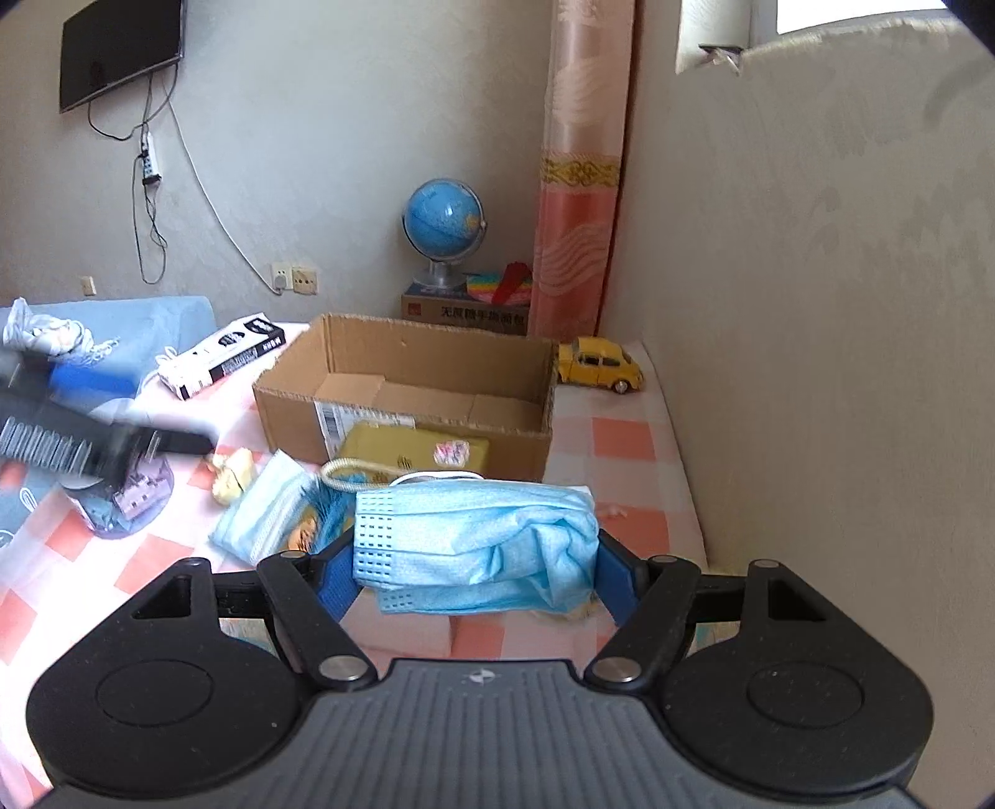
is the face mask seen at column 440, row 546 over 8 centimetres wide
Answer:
no
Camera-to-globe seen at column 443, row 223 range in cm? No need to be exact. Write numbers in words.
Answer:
one hundred four centimetres
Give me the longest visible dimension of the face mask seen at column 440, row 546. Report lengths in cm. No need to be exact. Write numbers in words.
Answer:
six centimetres
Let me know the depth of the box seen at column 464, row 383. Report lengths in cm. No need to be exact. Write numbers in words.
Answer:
forty-four centimetres
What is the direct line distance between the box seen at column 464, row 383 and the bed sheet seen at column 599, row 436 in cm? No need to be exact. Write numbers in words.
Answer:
thirteen centimetres
